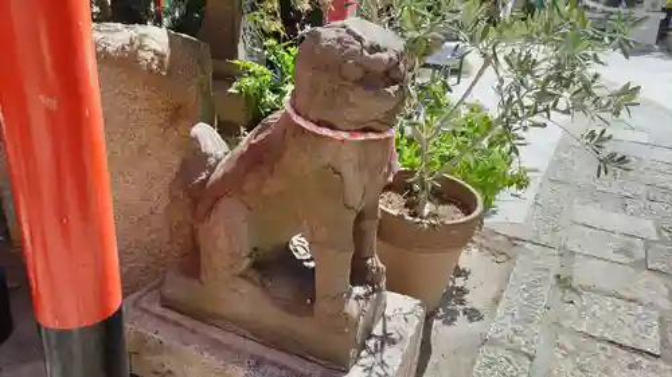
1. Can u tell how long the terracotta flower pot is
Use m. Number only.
0.34
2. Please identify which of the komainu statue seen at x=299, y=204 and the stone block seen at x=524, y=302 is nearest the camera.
komainu statue
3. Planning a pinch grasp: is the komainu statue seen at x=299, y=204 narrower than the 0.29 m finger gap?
No.
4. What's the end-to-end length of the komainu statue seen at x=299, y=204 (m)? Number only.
0.70
